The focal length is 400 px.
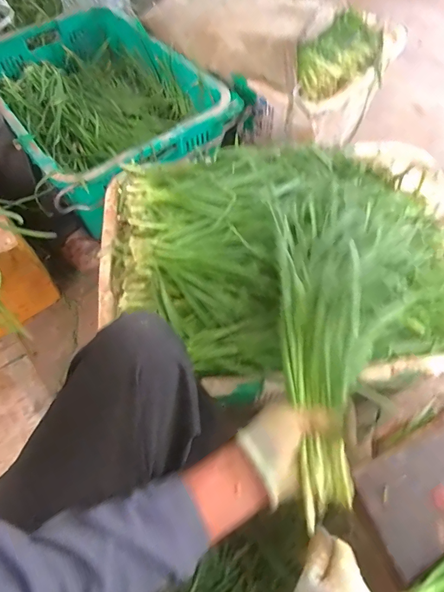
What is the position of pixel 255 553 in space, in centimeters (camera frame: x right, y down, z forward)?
(5.7, 45.8, 81.3)

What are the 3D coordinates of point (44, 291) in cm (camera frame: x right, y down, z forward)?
(-44.1, -1.8, 97.1)

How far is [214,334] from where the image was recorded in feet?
2.031

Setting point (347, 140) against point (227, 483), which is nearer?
point (227, 483)

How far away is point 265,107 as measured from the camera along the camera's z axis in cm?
96.9

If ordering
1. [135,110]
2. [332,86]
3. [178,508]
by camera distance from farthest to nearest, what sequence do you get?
[135,110], [332,86], [178,508]

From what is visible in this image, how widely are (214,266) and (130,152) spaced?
346mm

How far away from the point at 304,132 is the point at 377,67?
0.887ft

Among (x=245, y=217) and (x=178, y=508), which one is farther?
(x=245, y=217)

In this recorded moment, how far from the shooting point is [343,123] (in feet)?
3.510

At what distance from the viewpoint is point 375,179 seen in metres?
0.810

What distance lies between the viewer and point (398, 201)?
77.6cm

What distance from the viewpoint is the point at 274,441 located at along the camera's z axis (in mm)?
466

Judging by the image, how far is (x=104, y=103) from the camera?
1003 millimetres

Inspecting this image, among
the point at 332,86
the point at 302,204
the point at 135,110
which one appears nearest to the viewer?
the point at 302,204

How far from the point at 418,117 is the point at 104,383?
148.7 centimetres

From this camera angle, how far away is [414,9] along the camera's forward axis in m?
1.815

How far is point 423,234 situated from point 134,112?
0.811 m

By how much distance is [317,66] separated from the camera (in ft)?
3.026

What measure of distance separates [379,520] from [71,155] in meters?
0.985

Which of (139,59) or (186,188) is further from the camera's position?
(139,59)

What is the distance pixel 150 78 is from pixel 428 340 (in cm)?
104.4

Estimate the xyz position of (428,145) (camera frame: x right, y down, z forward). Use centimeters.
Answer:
(71.4, -53.1, 133.3)
